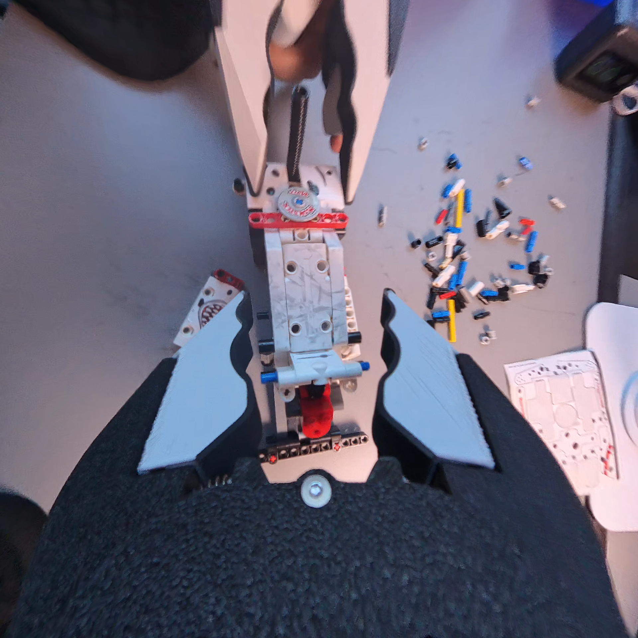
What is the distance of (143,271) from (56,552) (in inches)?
7.66

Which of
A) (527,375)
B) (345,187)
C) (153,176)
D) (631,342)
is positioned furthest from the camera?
(631,342)

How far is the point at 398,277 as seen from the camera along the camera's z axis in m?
0.247

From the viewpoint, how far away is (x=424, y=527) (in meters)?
0.047

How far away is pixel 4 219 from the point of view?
0.188 metres

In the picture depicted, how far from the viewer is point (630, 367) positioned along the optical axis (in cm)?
28.7

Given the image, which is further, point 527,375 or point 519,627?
point 527,375

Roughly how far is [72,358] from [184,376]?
169mm

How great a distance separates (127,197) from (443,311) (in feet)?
0.917

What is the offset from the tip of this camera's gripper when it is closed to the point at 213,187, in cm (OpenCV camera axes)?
(-8.7, -9.4, 6.8)

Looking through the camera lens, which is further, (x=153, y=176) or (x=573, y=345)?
(x=573, y=345)

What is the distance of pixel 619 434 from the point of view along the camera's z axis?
27.5 cm

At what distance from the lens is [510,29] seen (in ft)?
0.998

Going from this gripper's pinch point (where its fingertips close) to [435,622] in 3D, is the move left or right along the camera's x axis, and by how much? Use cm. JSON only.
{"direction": "right", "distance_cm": 1.6}

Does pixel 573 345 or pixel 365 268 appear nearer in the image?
pixel 365 268

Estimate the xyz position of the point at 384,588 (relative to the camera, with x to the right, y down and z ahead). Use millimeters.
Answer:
(10, 41, 41)

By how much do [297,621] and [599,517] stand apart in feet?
1.257

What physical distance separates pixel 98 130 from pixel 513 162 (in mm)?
388

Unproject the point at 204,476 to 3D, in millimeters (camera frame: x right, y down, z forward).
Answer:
(-27, 37, 62)

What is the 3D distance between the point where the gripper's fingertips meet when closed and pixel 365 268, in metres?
0.102

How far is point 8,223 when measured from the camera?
0.188 m

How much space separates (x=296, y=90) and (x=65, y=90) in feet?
0.667

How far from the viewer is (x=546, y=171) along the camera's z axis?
29.5 cm

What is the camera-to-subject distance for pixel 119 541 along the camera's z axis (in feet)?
0.157

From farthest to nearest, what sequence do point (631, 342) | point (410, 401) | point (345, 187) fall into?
point (631, 342), point (345, 187), point (410, 401)

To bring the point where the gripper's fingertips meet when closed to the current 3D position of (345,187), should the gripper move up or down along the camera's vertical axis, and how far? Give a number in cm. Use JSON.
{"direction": "up", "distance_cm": 6.3}

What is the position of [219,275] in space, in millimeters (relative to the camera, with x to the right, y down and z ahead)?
(-76, -33, 205)
